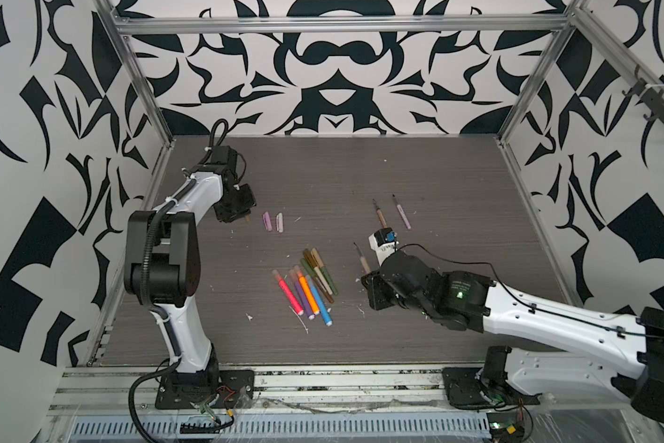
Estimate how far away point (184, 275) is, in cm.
51.4
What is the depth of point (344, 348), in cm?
80.9
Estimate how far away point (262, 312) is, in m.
0.861
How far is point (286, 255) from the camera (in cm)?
95.5
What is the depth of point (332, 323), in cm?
83.8
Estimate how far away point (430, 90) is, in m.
1.145
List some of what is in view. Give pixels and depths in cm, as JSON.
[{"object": "white cable duct", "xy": [246, 424], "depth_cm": 71.6}]
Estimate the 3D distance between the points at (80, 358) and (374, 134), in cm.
104.6
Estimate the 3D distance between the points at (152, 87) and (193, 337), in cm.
82.2
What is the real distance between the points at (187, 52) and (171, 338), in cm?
78.6
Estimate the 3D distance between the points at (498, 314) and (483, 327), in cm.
4.2
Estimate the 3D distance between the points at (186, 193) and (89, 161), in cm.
44.1
